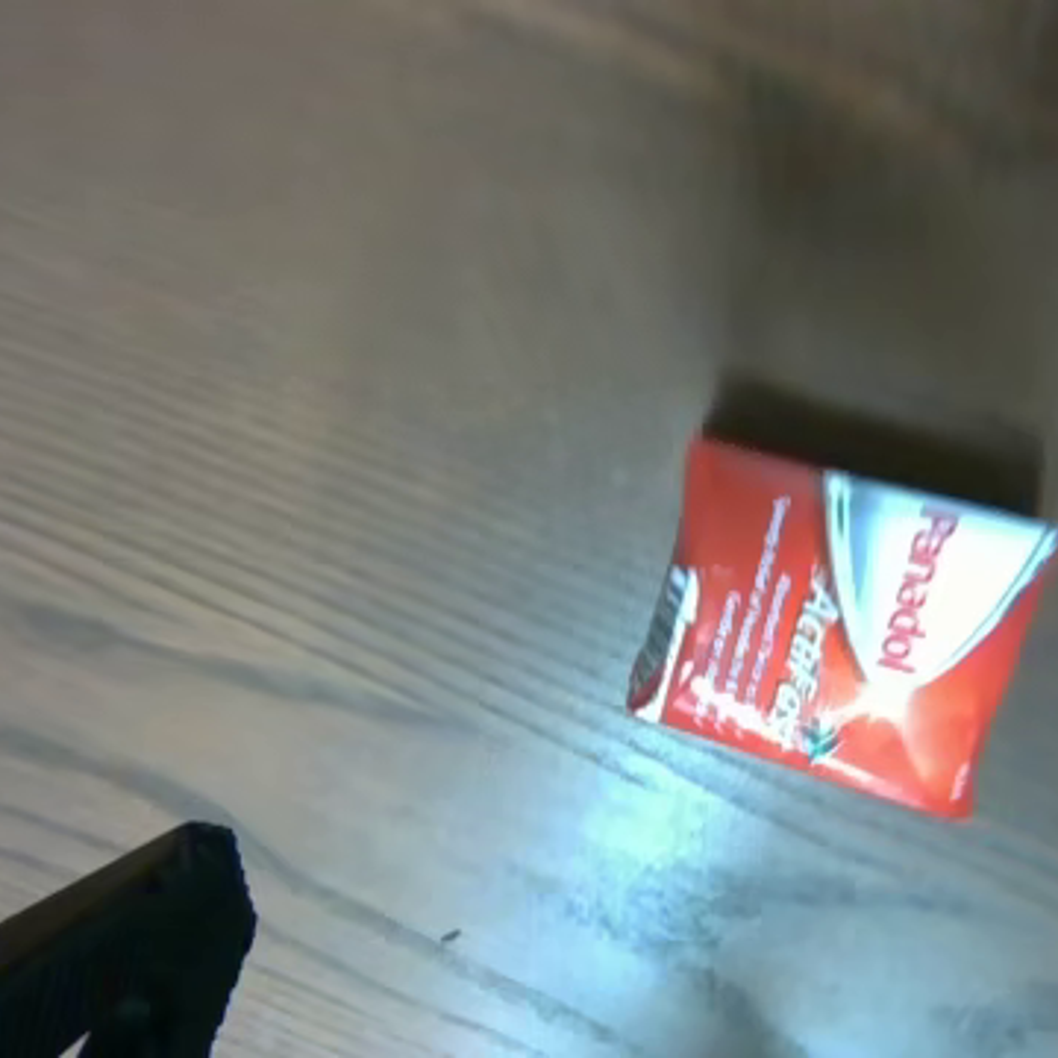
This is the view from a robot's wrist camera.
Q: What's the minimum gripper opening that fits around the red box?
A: 8.0cm
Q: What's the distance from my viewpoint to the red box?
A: 21.2cm
